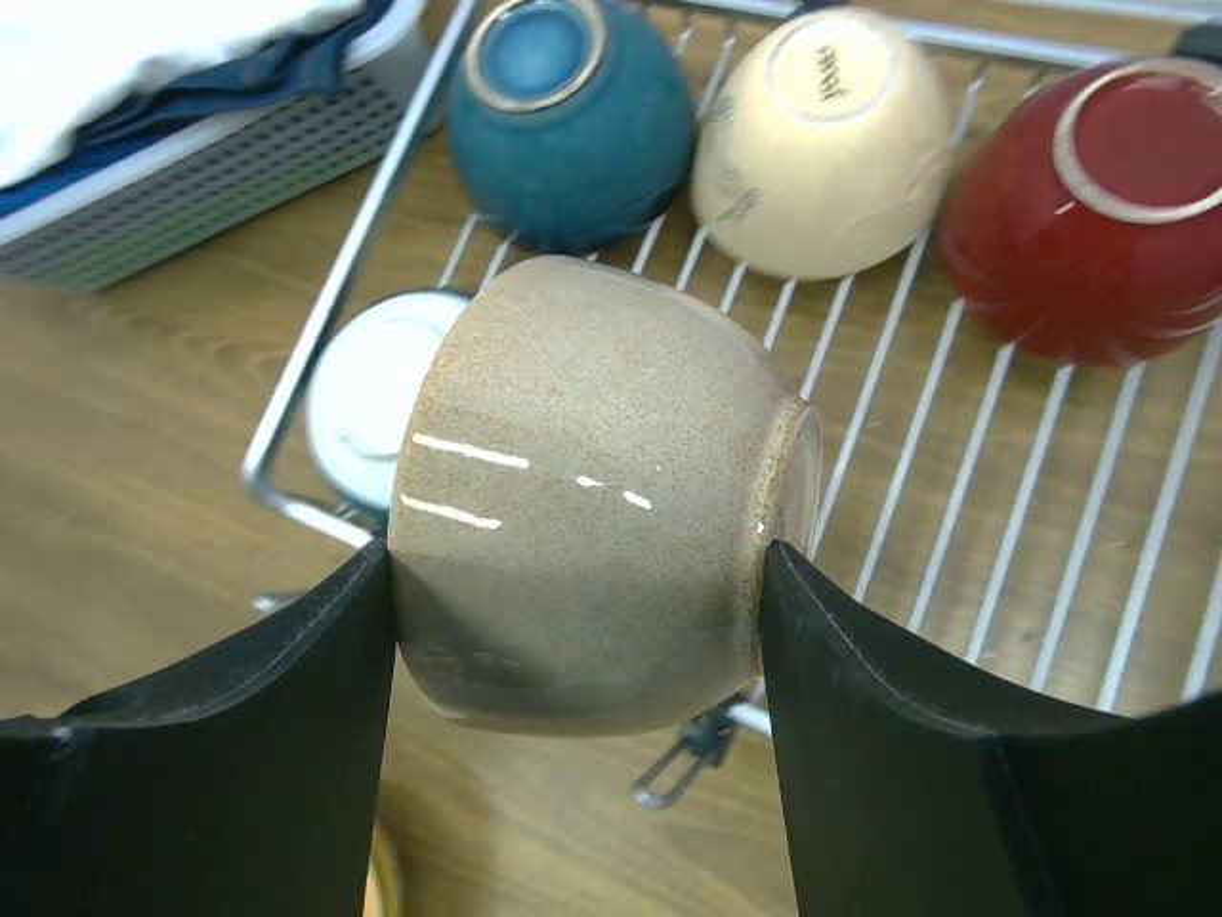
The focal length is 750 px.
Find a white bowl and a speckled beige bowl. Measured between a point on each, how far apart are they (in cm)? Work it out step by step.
White bowl: pixel (371, 371), depth ~ 29.9 cm
Speckled beige bowl: pixel (608, 457), depth ~ 13.1 cm
Difference in the image plane ~ 10.3 cm
Depth difference = 29.9 - 13.1 = 16.8 cm
Distance = sqrt(difference in the image plane**2 + depth difference**2) = sqrt(10.3**2 + 16.8**2) = 19.7 cm
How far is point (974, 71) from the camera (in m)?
0.382
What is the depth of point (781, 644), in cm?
11.9
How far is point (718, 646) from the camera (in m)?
0.139
